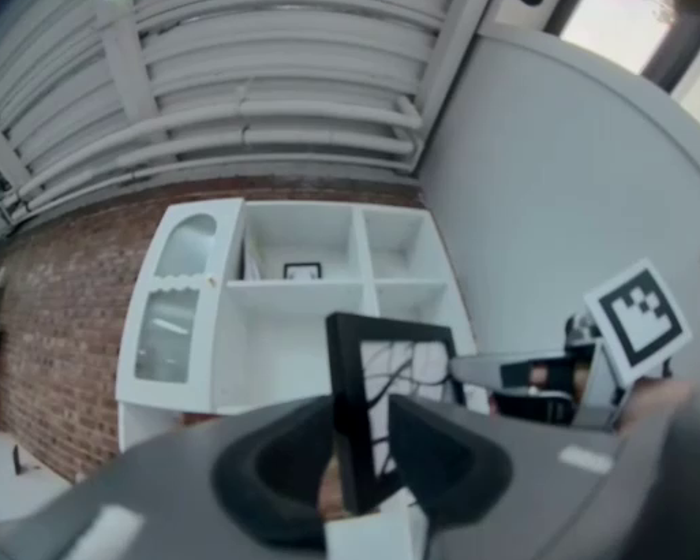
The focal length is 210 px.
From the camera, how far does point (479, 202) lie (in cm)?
87.5

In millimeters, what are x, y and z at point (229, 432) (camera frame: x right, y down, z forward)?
(-36, 44, 47)

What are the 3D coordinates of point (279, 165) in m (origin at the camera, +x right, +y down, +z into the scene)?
(-0.446, -0.716, 1.183)

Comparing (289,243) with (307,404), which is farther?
(289,243)

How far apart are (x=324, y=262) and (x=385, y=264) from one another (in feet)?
0.88

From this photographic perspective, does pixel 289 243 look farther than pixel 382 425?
Yes

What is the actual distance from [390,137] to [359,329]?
4.685 feet

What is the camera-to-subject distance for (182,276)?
48.1cm

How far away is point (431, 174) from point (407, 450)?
1.52 metres

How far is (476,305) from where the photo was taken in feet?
2.95

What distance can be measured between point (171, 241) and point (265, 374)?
0.53 m

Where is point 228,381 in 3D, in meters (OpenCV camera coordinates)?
(-0.321, 0.261, 0.461)

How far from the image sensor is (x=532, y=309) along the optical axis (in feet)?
2.01

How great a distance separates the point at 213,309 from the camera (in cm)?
45.3

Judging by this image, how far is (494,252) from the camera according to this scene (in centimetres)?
80.3

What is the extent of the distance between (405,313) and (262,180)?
113.7cm

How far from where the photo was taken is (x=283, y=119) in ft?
3.21

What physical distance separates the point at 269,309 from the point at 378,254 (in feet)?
1.70

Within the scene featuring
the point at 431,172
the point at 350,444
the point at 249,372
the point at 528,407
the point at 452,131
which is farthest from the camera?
the point at 431,172

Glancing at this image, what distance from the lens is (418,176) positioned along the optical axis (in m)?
1.42

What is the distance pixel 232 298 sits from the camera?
55.0 cm

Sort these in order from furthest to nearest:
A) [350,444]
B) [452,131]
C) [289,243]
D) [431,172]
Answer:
1. [431,172]
2. [452,131]
3. [289,243]
4. [350,444]

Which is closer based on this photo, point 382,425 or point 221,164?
point 382,425
